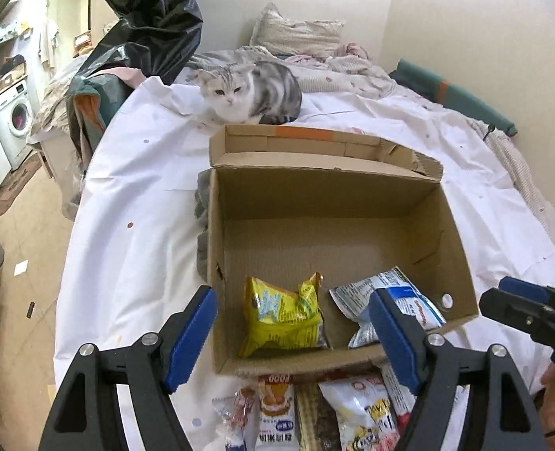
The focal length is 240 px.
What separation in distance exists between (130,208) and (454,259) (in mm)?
470

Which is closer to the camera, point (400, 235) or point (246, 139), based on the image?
point (400, 235)

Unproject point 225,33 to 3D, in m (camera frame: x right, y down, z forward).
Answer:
(-0.342, -1.174, 1.117)

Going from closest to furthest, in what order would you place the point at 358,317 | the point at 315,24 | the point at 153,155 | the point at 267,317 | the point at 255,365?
the point at 255,365, the point at 267,317, the point at 358,317, the point at 153,155, the point at 315,24

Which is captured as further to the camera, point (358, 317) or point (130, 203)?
point (130, 203)

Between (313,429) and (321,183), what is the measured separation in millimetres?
260

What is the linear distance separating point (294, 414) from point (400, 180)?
0.933 feet

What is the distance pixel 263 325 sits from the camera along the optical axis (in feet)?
0.693

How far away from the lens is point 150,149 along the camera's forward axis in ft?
1.279

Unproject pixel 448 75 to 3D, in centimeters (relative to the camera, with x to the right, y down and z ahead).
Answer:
(96.6, -87.7, 93.0)

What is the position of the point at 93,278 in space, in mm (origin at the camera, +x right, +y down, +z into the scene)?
(-255, 71, 255)

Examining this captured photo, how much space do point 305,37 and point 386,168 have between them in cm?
138.2

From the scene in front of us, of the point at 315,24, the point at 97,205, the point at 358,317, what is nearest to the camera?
the point at 358,317

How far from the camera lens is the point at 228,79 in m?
0.430

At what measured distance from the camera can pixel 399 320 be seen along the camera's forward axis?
3.17 inches

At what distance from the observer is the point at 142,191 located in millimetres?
367

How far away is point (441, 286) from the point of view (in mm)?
257

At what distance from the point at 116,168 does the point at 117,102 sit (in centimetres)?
16.9

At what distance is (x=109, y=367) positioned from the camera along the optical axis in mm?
58

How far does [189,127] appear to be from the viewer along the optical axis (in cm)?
49.5

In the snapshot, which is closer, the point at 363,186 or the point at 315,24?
the point at 363,186

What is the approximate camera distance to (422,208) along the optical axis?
29.8 centimetres

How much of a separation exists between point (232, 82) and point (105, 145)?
28.1 centimetres
